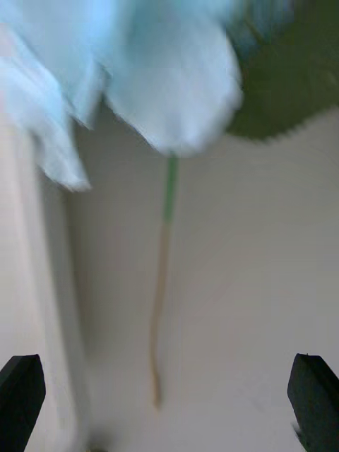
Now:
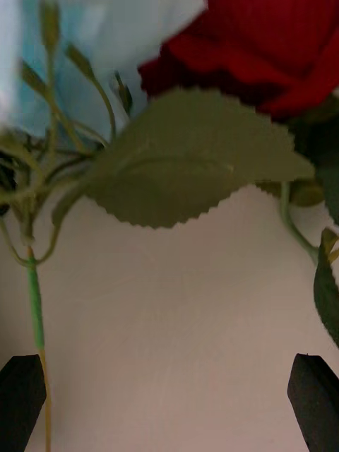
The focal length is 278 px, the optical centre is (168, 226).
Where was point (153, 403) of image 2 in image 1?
[235, 299]
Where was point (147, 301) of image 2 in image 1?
[248, 207]
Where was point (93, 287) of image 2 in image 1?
[210, 188]
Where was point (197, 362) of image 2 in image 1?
[276, 268]
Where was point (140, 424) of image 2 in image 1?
[221, 316]
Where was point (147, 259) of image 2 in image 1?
[255, 171]
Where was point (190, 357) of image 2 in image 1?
[272, 263]
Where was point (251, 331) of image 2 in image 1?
[324, 248]
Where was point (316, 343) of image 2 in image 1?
out of view
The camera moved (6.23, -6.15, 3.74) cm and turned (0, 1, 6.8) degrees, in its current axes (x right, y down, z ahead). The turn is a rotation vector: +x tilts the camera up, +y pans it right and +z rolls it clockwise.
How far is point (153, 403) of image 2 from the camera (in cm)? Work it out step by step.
Same point in image 1: (235, 299)
Lens distortion: small
Without the rotation = (235, 299) rotated by (0, -1, -6.8) degrees = (238, 291)
Disparity in y = 291 - 403 = -112 px
Pixels from centre = 291 - 226 = 65 px
Depth = (focal length · move down - pixels from centre · move ahead) / disparity = (278 · (-6.15) - 65 · 3.74) / (-112) = (-1709.7 - 243.1) / (-112) = -1952.8 / (-112) = 17.4 cm
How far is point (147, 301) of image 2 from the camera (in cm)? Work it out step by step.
Same point in image 1: (248, 207)
Lens distortion: small
Without the rotation = (248, 207) rotated by (0, -1, -6.8) degrees = (240, 198)
Disparity in y = 198 - 301 = -103 px
Pixels from centre = 198 - 226 = -28 px
Depth = (focal length · move down - pixels from centre · move ahead) / disparity = (278 · (-6.15) - (-28) · 3.74) / (-103) = (-1709.7 - (-104.72)) / (-103) = -1604.98 / (-103) = 15.6 cm
